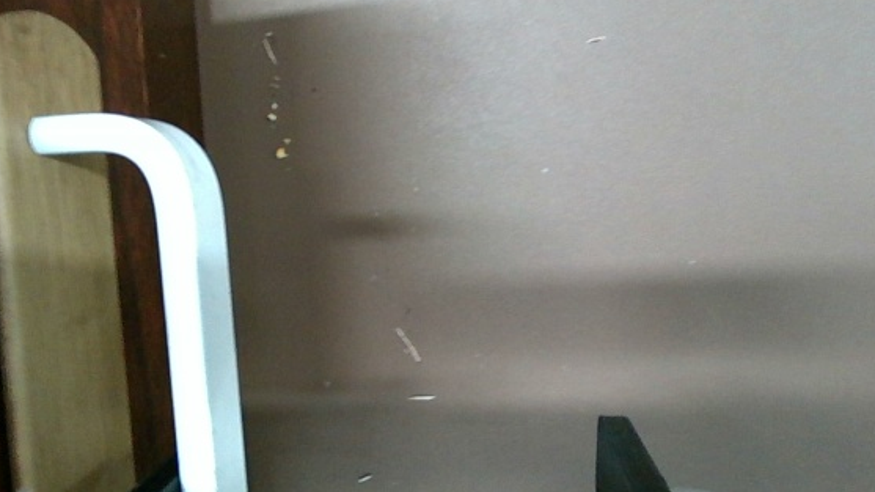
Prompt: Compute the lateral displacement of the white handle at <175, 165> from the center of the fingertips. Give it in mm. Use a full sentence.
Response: The TCP must translate sideways to align with the white handle at <175, 165>, by 44 millimeters left.

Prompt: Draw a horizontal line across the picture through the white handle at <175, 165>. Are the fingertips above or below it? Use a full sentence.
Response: In the picture, the fingertips are below the white handle at <175, 165>.

